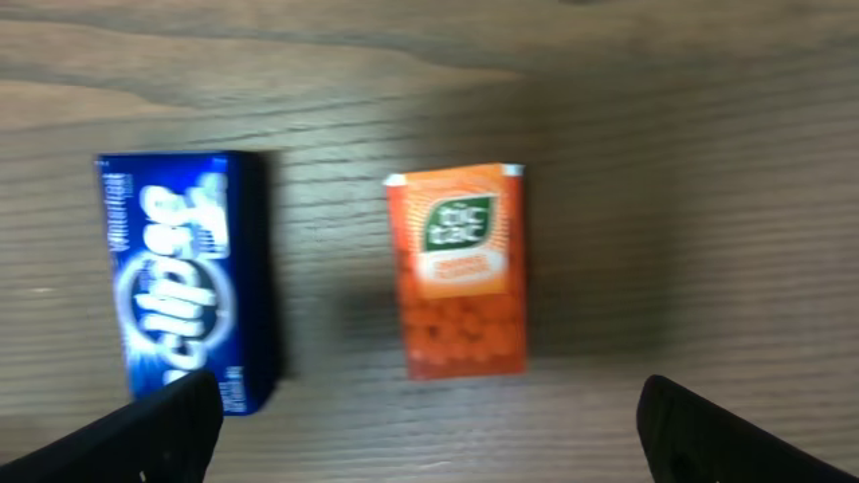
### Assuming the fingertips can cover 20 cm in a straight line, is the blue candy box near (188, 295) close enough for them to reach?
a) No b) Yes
b) Yes

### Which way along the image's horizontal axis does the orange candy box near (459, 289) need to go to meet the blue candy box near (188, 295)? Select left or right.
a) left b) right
a) left

